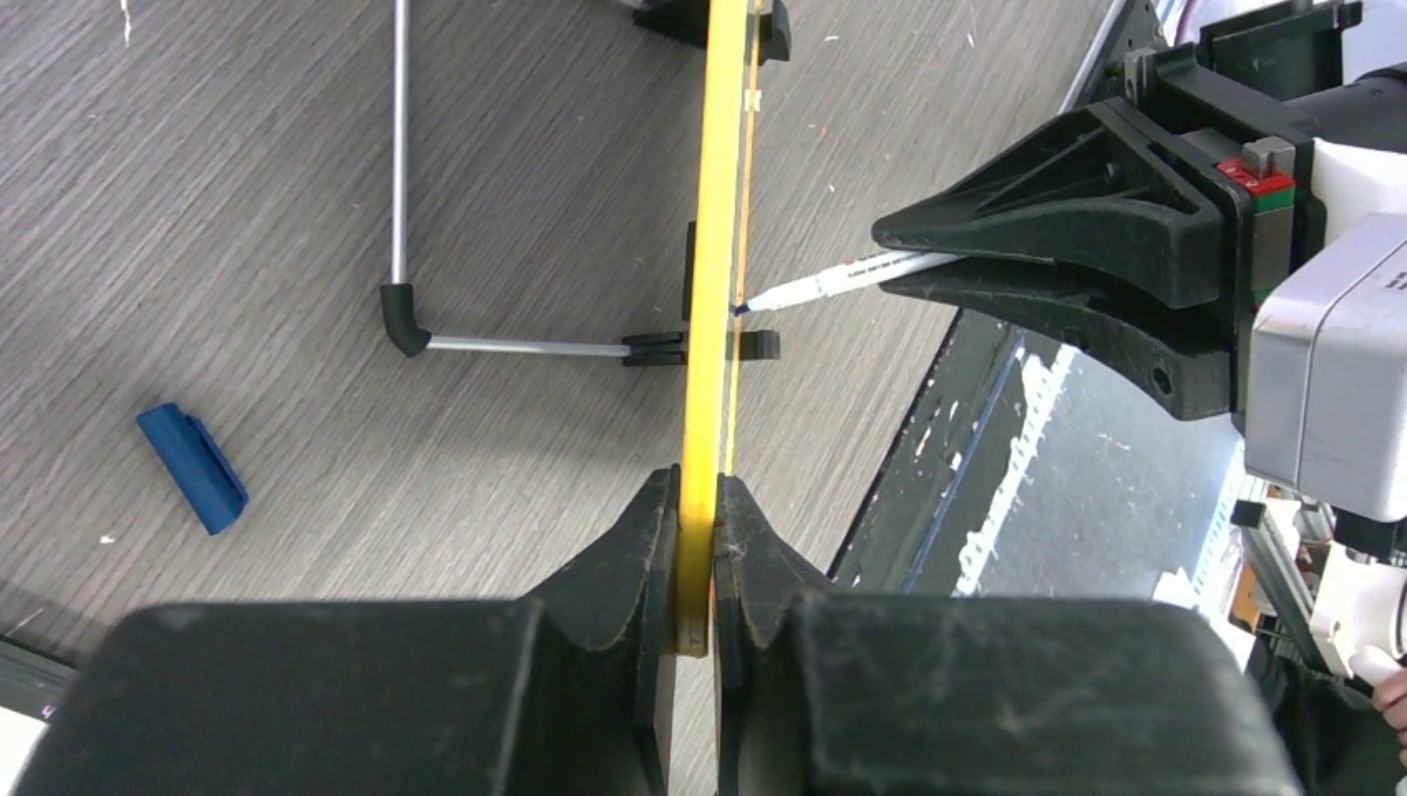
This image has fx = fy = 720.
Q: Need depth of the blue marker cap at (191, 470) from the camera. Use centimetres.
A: 21.8 cm
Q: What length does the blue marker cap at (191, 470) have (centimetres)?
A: 4.2 cm
